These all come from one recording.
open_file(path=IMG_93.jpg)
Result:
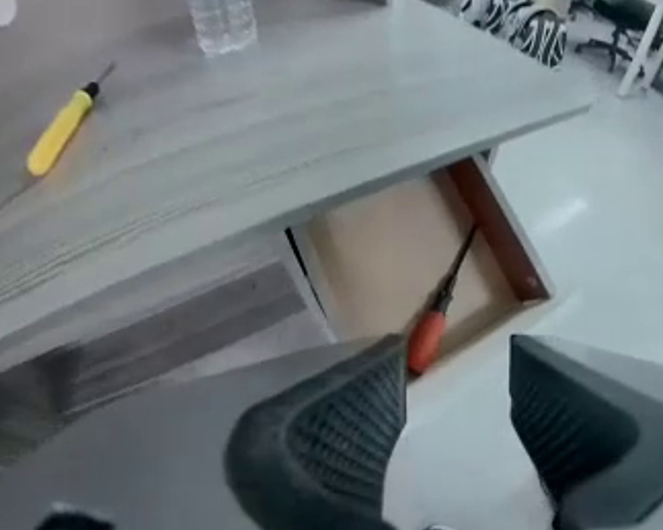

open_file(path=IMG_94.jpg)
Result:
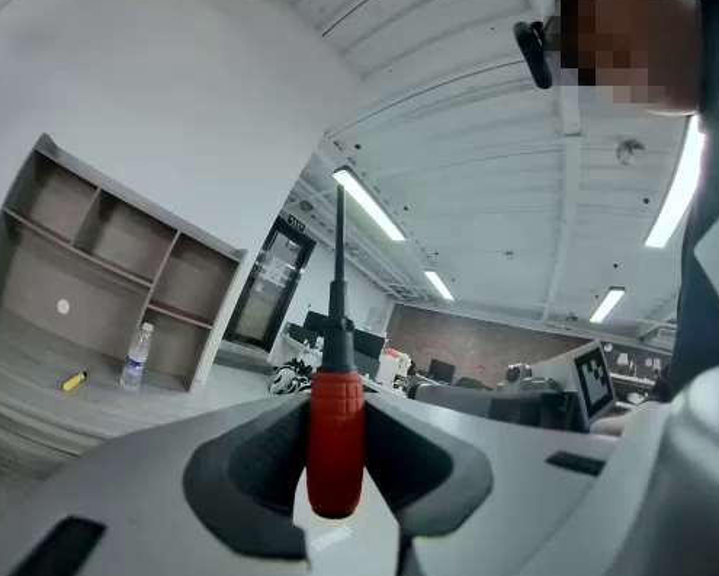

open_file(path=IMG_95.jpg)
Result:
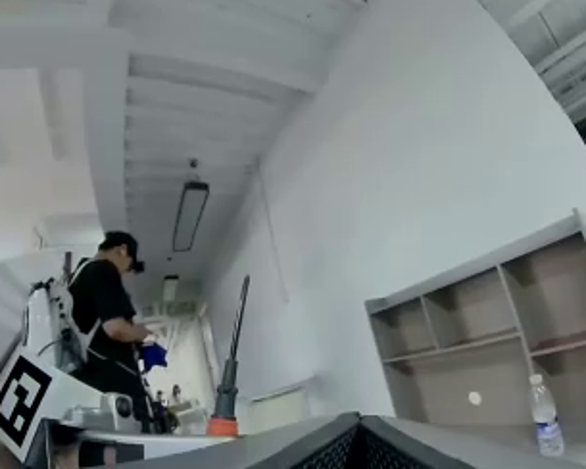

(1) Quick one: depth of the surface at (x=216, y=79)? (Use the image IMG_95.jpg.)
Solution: 1.824 m
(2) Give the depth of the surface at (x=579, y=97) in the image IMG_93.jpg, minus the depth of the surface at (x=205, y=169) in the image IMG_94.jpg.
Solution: -0.488 m
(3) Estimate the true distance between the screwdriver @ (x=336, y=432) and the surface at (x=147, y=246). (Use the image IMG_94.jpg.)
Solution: 0.922 m
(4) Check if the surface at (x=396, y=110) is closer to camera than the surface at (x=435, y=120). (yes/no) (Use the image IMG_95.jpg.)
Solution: No
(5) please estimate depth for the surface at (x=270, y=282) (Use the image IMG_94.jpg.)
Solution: 3.853 m
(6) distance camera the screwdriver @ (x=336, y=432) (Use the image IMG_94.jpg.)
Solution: 0.084 m
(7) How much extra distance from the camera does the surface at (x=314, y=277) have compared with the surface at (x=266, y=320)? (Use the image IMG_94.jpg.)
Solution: 0.583 m
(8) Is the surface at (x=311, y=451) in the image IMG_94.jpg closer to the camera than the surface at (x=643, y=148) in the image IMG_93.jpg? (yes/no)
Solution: Yes
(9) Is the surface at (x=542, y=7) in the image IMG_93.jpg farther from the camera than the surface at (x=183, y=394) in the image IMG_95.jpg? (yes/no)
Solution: No
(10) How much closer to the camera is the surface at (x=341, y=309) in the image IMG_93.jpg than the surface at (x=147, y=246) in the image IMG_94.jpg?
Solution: 0.266 m
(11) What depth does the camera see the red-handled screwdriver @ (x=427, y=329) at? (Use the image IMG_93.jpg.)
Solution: 0.286 m
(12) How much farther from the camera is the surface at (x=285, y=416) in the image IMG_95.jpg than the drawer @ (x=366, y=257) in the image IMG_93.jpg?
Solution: 0.936 m
